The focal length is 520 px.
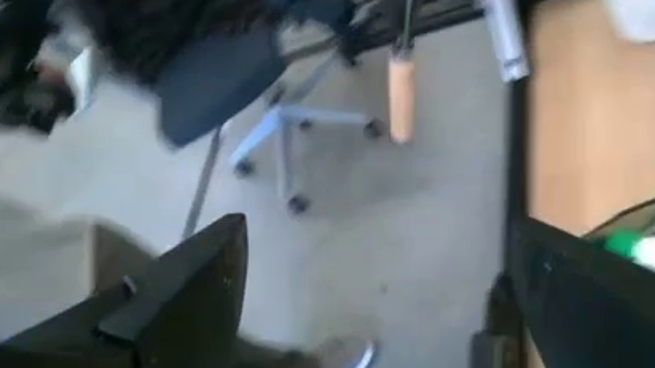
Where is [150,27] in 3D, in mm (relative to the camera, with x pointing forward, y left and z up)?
(1686, 584, 517)

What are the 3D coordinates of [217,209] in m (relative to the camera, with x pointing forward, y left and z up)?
(2.188, 0.459, -0.103)

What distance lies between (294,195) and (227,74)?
0.54 m

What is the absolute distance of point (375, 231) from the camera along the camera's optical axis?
1662mm

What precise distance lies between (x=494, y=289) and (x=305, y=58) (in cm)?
186.6

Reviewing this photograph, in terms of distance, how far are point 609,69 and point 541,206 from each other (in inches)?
6.31

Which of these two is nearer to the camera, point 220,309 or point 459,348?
point 220,309

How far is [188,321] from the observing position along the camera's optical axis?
0.07 meters

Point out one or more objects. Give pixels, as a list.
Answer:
- wooden handle [397,104]

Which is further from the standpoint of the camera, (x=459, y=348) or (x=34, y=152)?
(x=34, y=152)

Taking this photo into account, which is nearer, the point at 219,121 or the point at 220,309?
the point at 220,309

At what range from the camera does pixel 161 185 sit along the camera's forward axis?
2527 millimetres

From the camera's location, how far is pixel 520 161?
0.54 metres

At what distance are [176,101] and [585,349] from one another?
167.8 cm

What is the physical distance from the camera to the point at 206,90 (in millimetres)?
1576

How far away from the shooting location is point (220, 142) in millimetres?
2381

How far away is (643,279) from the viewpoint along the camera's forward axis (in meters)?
0.08

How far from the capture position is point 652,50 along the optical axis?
0.49m
